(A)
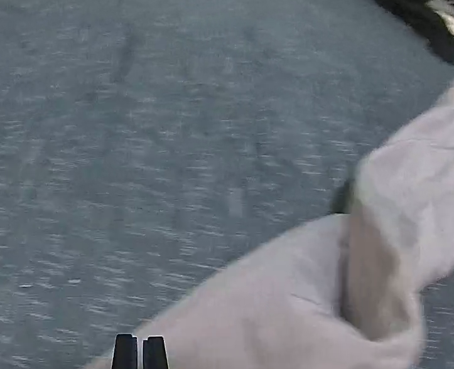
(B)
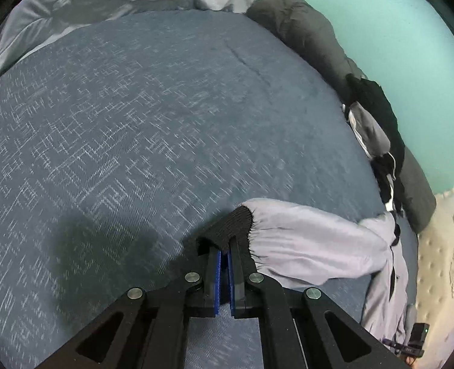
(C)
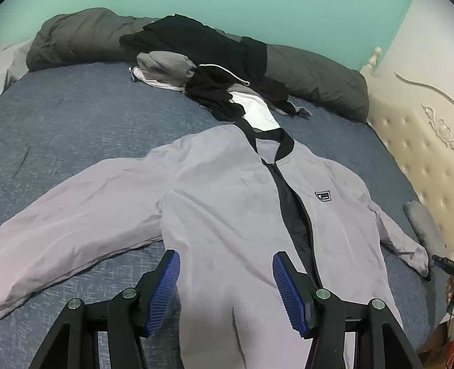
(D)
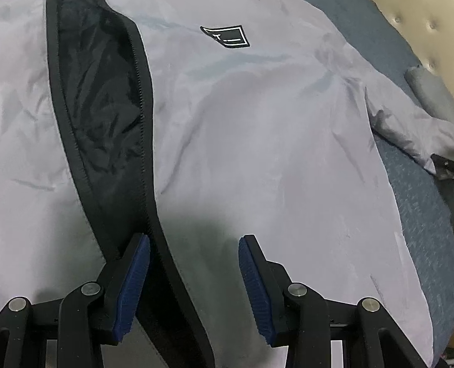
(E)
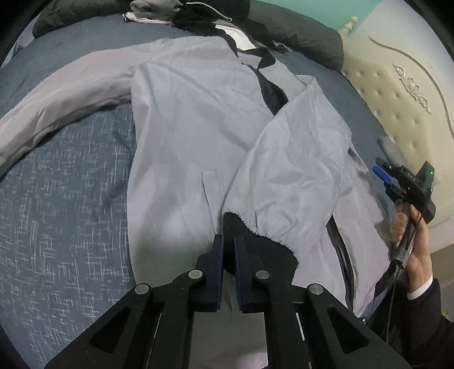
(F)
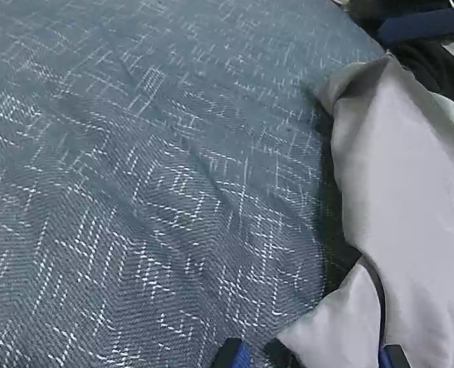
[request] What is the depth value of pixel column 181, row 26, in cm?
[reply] 23.6 centimeters
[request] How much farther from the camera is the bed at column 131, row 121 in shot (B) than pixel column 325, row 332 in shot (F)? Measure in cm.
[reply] 4.6 centimeters
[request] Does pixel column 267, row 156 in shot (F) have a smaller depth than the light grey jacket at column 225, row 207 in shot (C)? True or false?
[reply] True
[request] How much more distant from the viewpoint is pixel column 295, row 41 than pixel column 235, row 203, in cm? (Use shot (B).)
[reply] 40.3 centimeters
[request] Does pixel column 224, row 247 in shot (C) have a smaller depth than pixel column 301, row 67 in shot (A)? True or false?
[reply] True
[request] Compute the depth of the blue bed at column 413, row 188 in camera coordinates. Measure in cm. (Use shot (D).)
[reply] 30.8 centimeters
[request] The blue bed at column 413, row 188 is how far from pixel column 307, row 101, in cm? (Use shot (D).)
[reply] 24.3 centimeters
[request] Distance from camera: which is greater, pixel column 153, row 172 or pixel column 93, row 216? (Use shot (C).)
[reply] Pixel column 153, row 172
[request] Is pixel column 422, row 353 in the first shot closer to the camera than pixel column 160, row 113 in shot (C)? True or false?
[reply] True
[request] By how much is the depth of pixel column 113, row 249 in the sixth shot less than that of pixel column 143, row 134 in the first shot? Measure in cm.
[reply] 16.1 centimeters
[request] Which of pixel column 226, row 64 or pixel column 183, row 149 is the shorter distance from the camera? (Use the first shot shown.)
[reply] Pixel column 183, row 149
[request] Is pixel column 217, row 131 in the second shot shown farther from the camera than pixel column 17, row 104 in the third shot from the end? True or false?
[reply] True
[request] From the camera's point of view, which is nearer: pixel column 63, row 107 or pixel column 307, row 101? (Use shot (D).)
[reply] Pixel column 63, row 107
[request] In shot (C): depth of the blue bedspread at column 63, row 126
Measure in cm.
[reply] 35.1 centimeters
